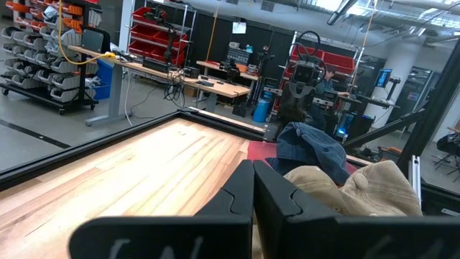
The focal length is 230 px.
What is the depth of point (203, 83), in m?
2.18
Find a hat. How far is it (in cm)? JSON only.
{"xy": [376, 193], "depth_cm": 27.8}
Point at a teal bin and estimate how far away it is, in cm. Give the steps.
Pixel: (259, 116)
Endpoints: (258, 121), (264, 100)
Size in pixels = √((264 − 258)² + (121 − 100)²) = 22 px
Actual size ≈ 42.8 cm
Depth = focal length × actual size / size in pixels = 230 × 42.8 / 22 = 447.5 cm
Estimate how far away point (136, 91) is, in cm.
407.6
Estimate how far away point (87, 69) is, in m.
2.81
